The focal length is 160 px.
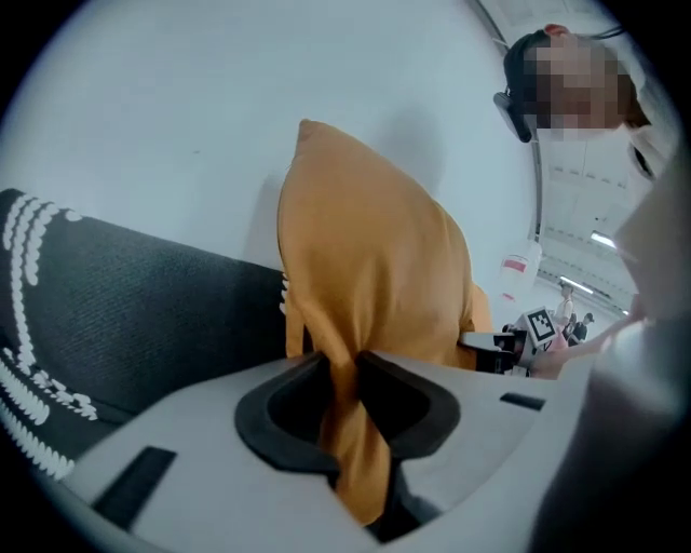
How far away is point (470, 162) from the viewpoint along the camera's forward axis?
39.0 cm

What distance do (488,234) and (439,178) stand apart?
54.2 cm

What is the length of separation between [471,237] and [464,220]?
0.354 feet

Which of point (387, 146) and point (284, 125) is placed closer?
point (284, 125)

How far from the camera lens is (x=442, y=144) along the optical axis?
0.312 m

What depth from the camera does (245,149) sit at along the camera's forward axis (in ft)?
0.535

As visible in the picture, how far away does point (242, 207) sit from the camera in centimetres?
17.9

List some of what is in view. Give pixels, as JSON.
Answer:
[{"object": "plain white backdrop", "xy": [162, 109]}]

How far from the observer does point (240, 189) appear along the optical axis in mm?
174

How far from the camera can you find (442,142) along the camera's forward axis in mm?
310

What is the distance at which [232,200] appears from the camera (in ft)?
0.564

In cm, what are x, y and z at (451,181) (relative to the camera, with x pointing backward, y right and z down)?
(-37.1, 30.4, -25.1)

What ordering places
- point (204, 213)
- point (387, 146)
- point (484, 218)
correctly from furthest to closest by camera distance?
point (484, 218) → point (387, 146) → point (204, 213)

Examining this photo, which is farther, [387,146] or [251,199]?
[387,146]

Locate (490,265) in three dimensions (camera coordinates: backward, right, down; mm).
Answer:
(-762, 868, -37)

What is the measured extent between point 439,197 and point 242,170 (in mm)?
434

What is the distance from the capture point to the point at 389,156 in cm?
26.5

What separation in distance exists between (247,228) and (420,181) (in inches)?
14.03
